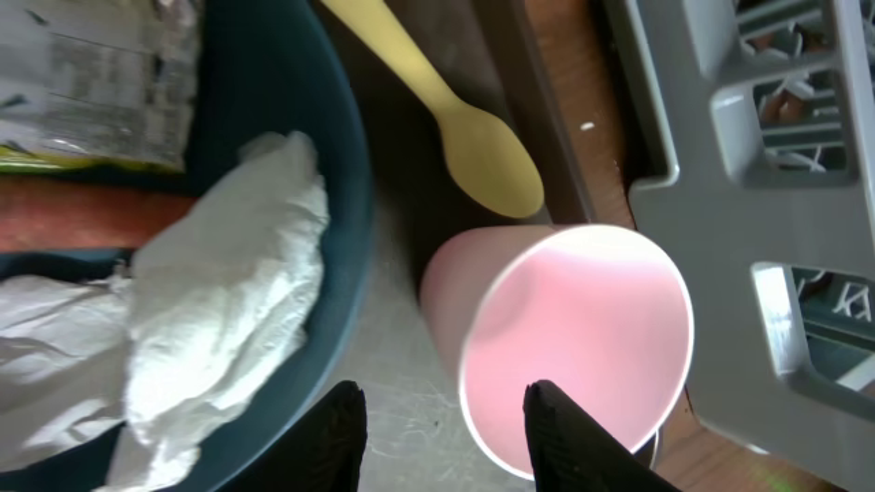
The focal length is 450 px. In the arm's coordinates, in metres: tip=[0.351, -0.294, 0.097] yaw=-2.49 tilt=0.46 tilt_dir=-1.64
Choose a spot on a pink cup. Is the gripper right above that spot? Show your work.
Pink cup: pixel (557, 306)
Where the gripper would land: (365, 298)
Offset right in the image ≈ 0.074 m
Offset up in the image ≈ -0.001 m
Image right, in the arm's axes = (cos(yaw), sin(yaw)) = (cos(-2.49), sin(-2.49)) = (-0.795, -0.606)
Image up, in the arm's axes = (-sin(yaw), cos(yaw)) = (0.606, -0.795)
Move = offset right * image right + offset up * image up = 0.074 * (-0.795, -0.606) + (-0.001) * (0.606, -0.795) = (-0.059, -0.044) m
New position = tip + move = (0.351, -0.294) + (-0.059, -0.044) = (0.292, -0.338) m
Distance to move = sqrt((-0.059)^2 + (-0.044)^2) = 0.074 m
Lined up (within 0.02 m)? 0.074 >= 0.02, so no
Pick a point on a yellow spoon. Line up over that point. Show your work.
Yellow spoon: pixel (494, 171)
Where the gripper would land: (365, 298)
Offset right in the image ≈ 0.053 m
Offset up in the image ≈ 0.054 m
Image right, in the arm's axes = (cos(yaw), sin(yaw)) = (cos(-2.49), sin(-2.49)) = (-0.795, -0.606)
Image up, in the arm's axes = (-sin(yaw), cos(yaw)) = (0.606, -0.795)
Move = offset right * image right + offset up * image up = 0.053 * (-0.795, -0.606) + 0.054 * (0.606, -0.795) = (-0.009, -0.075) m
New position = tip + move = (0.351, -0.294) + (-0.009, -0.075) = (0.342, -0.369) m
Distance to move = sqrt((-0.009)^2 + (-0.075)^2) = 0.076 m
Lined up already (within 0.02 m)? 0.076 >= 0.02, so no
